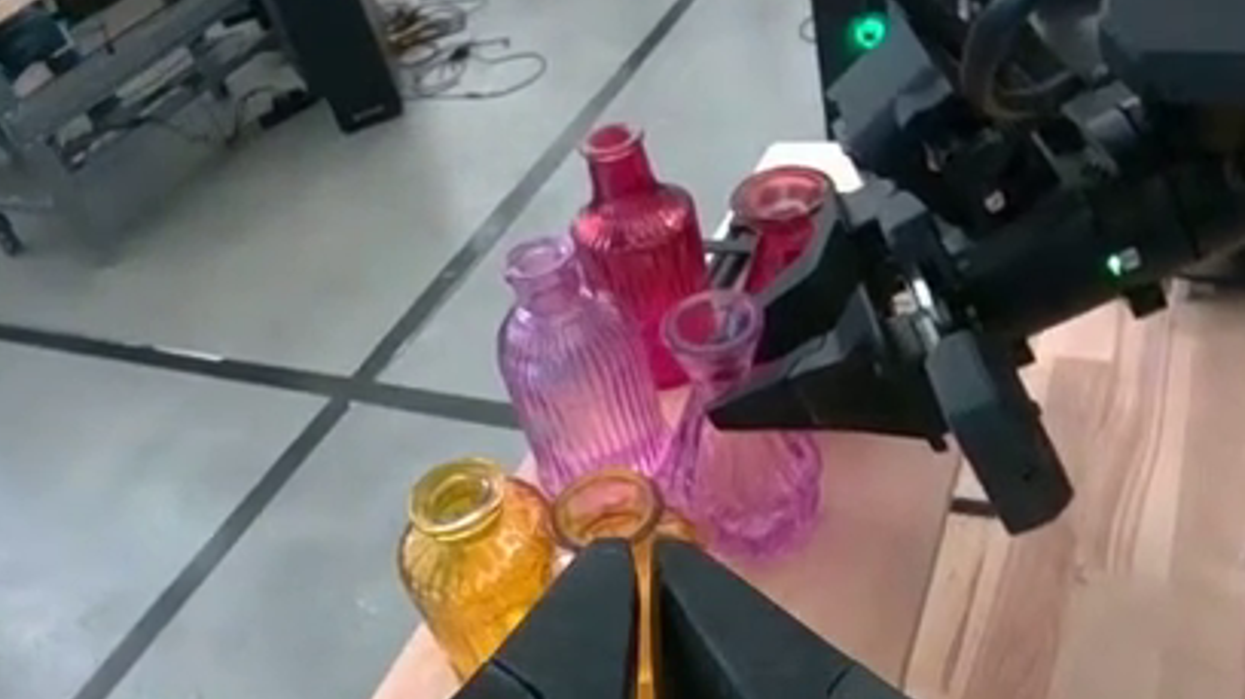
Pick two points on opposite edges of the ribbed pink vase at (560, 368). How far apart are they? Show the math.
True size ≈ 5.4 cm
Endpoints: (509, 386), (636, 342)
Size in the image = √((636 - 509)² + (386 - 342)²) = 134 px
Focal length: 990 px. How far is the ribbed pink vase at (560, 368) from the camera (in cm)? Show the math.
Distance = focal length · true size / size in the image = 990 · 5.4 / 134 = 39.9 cm
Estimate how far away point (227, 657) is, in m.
1.809
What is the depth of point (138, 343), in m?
2.806
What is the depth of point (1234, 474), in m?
0.544
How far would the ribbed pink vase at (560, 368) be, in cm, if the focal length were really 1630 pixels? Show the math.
Distance = focal length · true size / size in the image = 1630 · 5.4 / 134 = 65.7 cm
